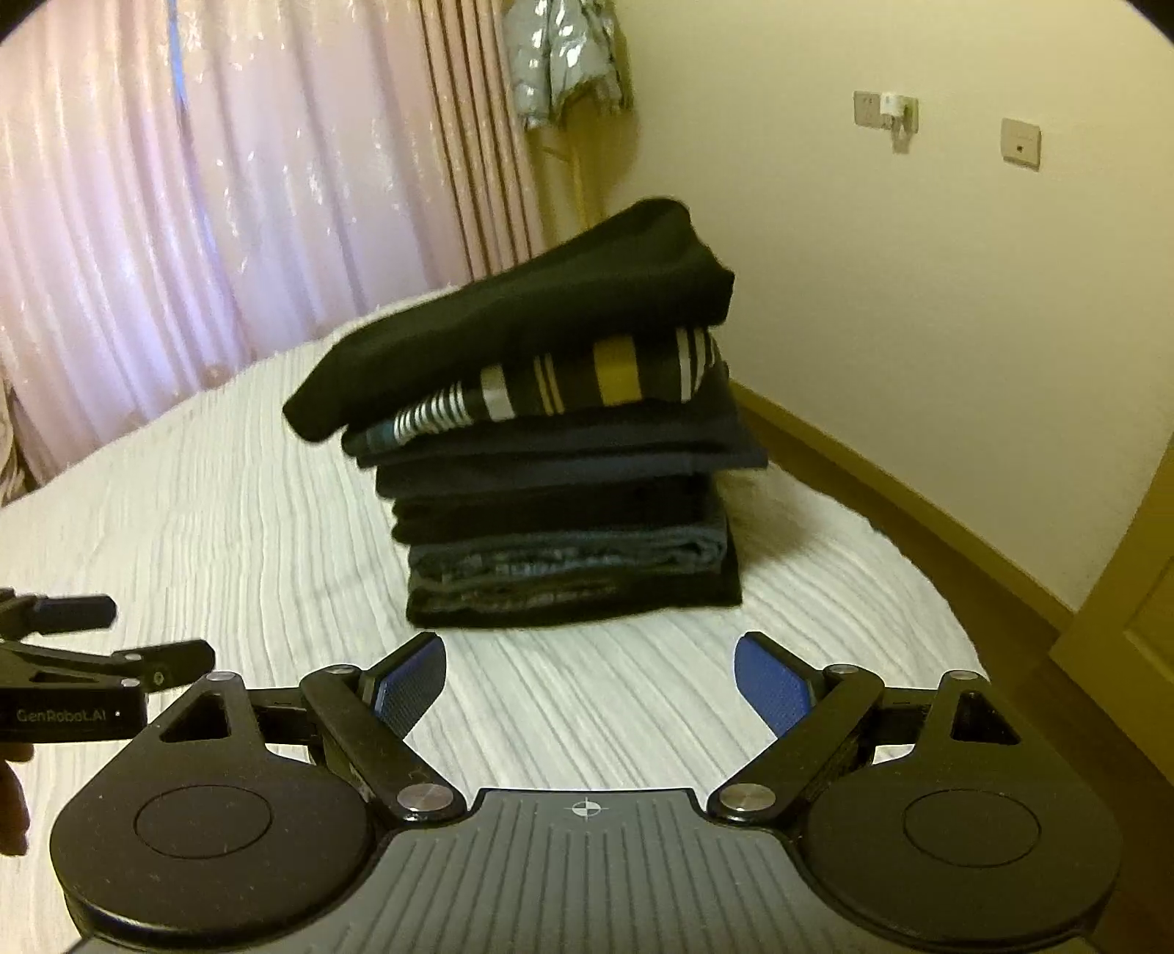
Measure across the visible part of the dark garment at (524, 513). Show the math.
Physical size ≈ 29.3 cm
Opposite edges: (395, 525), (708, 498)
Apparent size = √((708 - 395)² + (525 - 498)²) = 314 px
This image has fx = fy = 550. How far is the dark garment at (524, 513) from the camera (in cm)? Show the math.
Distance = focal length · physical size / apparent size = 550 · 29.3 / 314 = 51.3 cm
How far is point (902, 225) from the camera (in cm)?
109.1
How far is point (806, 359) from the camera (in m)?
1.624
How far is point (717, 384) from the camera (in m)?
0.437
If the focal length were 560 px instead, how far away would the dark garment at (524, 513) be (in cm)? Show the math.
Distance = focal length · physical size / apparent size = 560 · 29.3 / 314 = 52.3 cm
